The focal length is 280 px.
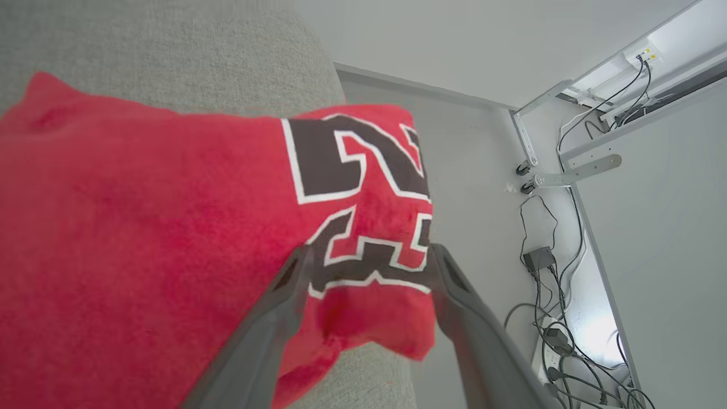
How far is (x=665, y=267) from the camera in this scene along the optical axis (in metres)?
0.603

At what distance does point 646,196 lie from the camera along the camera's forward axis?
0.631 metres

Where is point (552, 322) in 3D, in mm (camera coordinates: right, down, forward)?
(465, 296, 672)

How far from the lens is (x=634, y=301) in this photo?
63.5 centimetres

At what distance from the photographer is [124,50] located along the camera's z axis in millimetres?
170

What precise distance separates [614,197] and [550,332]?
1.185 ft

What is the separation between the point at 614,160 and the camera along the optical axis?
66.7cm

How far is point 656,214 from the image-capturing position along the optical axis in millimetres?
619

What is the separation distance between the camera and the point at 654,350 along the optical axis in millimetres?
606

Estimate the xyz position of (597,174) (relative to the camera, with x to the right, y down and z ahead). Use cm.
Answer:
(59.7, -6.9, 70.0)

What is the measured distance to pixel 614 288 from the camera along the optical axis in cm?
66.4

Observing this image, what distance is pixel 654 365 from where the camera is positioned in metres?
0.605

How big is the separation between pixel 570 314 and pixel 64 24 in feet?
3.256

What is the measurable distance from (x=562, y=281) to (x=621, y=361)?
0.280 meters

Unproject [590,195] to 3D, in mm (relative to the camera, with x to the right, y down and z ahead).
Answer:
(591, -17, 712)
